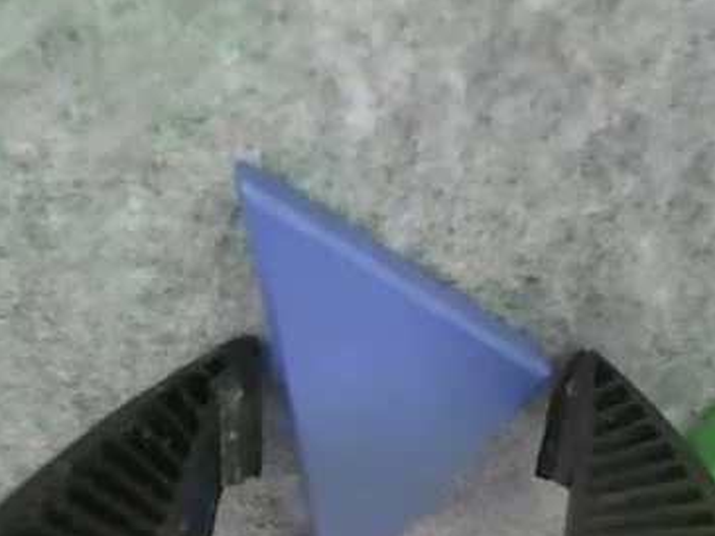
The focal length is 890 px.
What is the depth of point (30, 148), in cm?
10.4
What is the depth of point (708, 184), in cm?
10.9
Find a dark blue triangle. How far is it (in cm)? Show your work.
Position in the image: (369, 359)
Endpoints: (283, 383), (513, 331)
Apparent span = sqrt((513 - 283)^2 + (383 - 331)^2) = 236 px
Physical span: about 3.0 cm
Depth = focal length * physical span / apparent span = 890 * 3.0 / 236 = 11.3 cm
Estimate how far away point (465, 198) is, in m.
0.109
